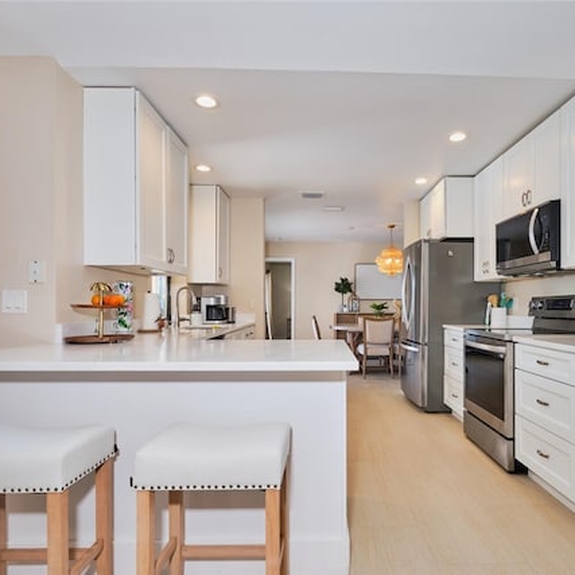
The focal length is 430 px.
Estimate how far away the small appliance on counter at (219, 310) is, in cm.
403.5
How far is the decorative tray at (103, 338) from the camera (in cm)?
210.2
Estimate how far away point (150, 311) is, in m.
2.998
